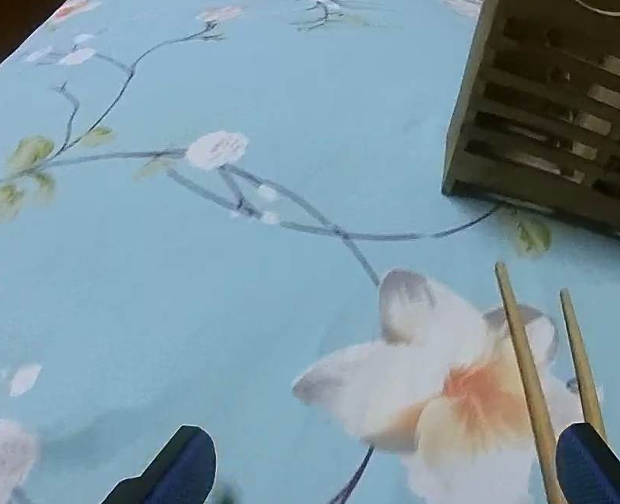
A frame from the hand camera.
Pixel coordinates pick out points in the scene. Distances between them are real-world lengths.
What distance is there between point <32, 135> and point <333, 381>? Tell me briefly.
Around 8.9 inches, point to point.
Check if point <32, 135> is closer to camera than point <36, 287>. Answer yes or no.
No.
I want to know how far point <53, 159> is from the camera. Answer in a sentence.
It's roughly 9.1 inches from the lens.
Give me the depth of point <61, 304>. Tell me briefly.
Somewhere near 6.8 inches.
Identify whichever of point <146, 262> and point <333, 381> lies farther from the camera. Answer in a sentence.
Point <146, 262> sits farther back.
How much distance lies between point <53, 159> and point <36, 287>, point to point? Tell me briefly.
approx 3.4 inches
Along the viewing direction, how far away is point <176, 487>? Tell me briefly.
Maybe 3.6 inches.
